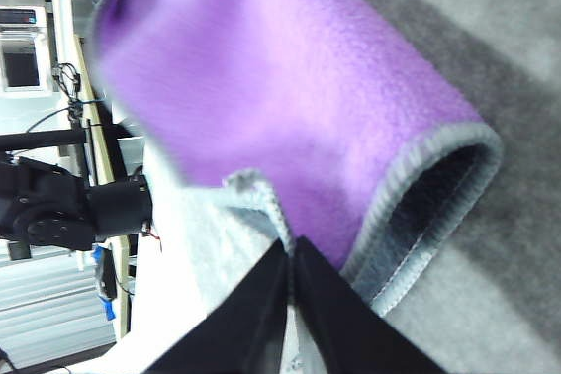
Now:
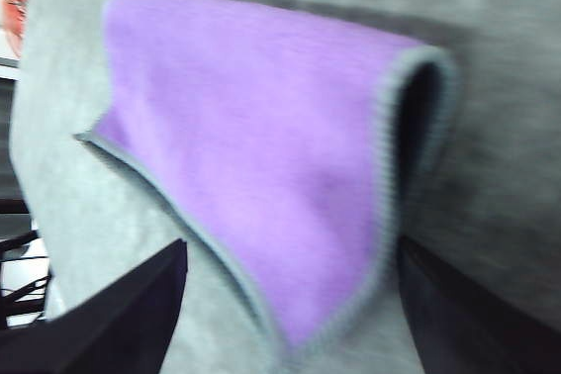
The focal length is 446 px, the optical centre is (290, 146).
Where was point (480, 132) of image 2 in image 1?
[513, 215]
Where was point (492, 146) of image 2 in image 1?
[522, 236]
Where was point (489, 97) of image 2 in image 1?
[531, 184]
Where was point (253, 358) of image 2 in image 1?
hidden
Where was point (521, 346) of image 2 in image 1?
on the gripper
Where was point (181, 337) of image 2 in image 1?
[241, 247]
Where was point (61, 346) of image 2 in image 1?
on the gripper
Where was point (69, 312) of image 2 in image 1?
on the gripper
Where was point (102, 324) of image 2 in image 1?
on the gripper
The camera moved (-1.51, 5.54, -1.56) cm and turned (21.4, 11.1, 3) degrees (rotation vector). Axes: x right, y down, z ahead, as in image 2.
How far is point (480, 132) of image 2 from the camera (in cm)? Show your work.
In image 1: (513, 215)
Lens distortion: small
With the camera's turn undone = (513, 215) rotated by (-21.4, -11.1, -3) degrees = (442, 381)
Parallax in y = 381 - 132 = 249 px
Pixels from centre = 381 - 146 = 235 px
Depth = (focal length · move down - pixels from centre · move ahead) / parallax = (446 · 5.54 - 235 · (-1.56)) / 249 = (2470.84 - (-366.6)) / 249 = 2837.44 / 249 = 11.4 cm
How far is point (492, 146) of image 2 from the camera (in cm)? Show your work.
In image 1: (522, 236)
Lens distortion: small
With the camera's turn undone = (522, 236) rotated by (-21.4, -11.1, -3) degrees = (455, 405)
Parallax in y = 405 - 146 = 259 px
Pixels from centre = 405 - 146 = 259 px
Depth = (focal length · move down - pixels from centre · move ahead) / parallax = (446 · 5.54 - 259 · (-1.56)) / 259 = (2470.84 - (-404.04)) / 259 = 2874.88 / 259 = 11.1 cm
